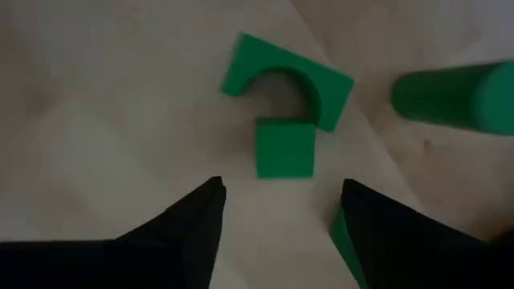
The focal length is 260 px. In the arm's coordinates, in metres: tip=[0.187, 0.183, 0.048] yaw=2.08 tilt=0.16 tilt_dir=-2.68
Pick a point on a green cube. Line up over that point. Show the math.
Green cube: at (284, 148)
Spot straight below the gripper: (279, 173)
Offset right in the picture ≈ 0.002 m
Offset up in the picture ≈ 0.014 m
Picture right, in the arm's axes = (cos(yaw), sin(yaw)) = (cos(2.08), sin(2.08)) = (-0.487, 0.873)
Picture up, in the arm's axes = (-sin(yaw), cos(yaw)) = (-0.873, -0.487)
Move = offset right · picture right + offset up · picture up = 0.002 · (-0.487, 0.873) + 0.014 · (-0.873, -0.487) = (-0.013, -0.005) m
New position = tip + move = (0.187, 0.183) + (-0.013, -0.005) = (0.174, 0.178) m
Length of the move = √((-0.013)² + (-0.005)²) = 0.014 m
Lined up already (within 0.02 m)? 0.014 < 0.02, so yes
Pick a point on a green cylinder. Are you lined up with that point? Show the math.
Green cylinder: at (454, 98)
Spot straight below the gripper: (279, 173)
Offset right in the picture ≈ 0.073 m
Offset up in the picture ≈ 0.038 m
Picture right, in the arm's axes = (cos(yaw), sin(yaw)) = (cos(2.08), sin(2.08)) = (-0.487, 0.873)
Picture up, in the arm's axes = (-sin(yaw), cos(yaw)) = (-0.873, -0.487)
Move = offset right · picture right + offset up · picture up = 0.073 · (-0.487, 0.873) + 0.038 · (-0.873, -0.487) = (-0.069, 0.045) m
New position = tip + move = (0.187, 0.183) + (-0.069, 0.045) = (0.118, 0.228) m
Length of the move = √((-0.069)² + 0.045²) = 0.082 m
Lined up (within 0.02 m)? 0.082 ≥ 0.02, so no
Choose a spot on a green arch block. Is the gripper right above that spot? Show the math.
Green arch block: at (295, 63)
Spot straight below the gripper: (279, 173)
Offset right in the picture ≈ 0.006 m
Offset up in the picture ≈ 0.053 m
Picture right, in the arm's axes = (cos(yaw), sin(yaw)) = (cos(2.08), sin(2.08)) = (-0.487, 0.873)
Picture up, in the arm's axes = (-sin(yaw), cos(yaw)) = (-0.873, -0.487)
Move = offset right · picture right + offset up · picture up = 0.006 · (-0.487, 0.873) + 0.053 · (-0.873, -0.487) = (-0.049, -0.021) m
New position = tip + move = (0.187, 0.183) + (-0.049, -0.021) = (0.138, 0.162) m
Length of the move = √((-0.049)² + (-0.021)²) = 0.053 m
Lined up (within 0.02 m)? 0.053 ≥ 0.02, so no
